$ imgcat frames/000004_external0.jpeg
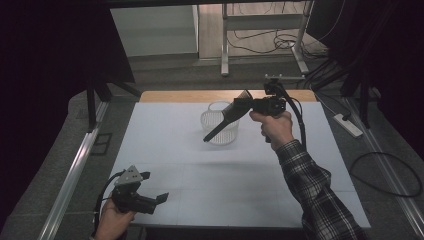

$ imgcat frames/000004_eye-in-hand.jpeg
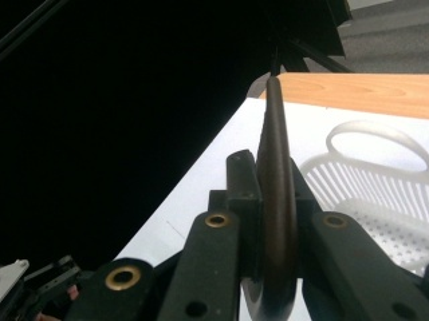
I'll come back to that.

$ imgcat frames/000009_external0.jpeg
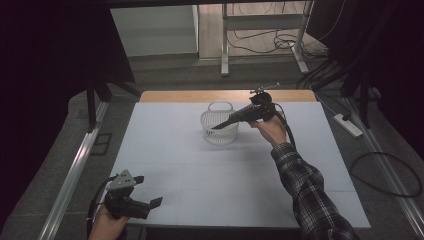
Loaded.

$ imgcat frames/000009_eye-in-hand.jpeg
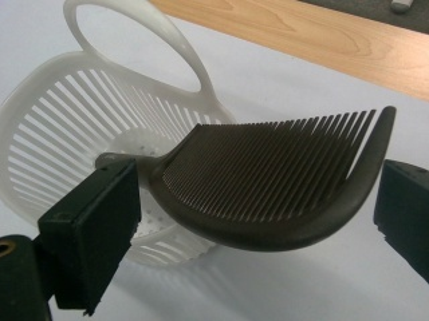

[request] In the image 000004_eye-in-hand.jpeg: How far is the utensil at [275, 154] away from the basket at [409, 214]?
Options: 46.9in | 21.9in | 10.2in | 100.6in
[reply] 10.2in
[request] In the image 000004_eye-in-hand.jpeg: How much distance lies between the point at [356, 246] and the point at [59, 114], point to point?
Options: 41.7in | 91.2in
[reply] 41.7in
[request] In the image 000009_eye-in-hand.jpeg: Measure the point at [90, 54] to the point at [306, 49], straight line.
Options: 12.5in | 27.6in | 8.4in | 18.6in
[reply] 8.4in
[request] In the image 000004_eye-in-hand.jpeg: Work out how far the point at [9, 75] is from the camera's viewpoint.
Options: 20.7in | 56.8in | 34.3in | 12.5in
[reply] 34.3in
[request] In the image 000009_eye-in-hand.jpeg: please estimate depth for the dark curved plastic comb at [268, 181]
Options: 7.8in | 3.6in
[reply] 3.6in
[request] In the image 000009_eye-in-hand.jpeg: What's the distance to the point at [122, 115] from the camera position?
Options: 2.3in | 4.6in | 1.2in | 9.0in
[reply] 9.0in
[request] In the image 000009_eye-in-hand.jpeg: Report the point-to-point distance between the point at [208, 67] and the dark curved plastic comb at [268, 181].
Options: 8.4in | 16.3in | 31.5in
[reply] 8.4in
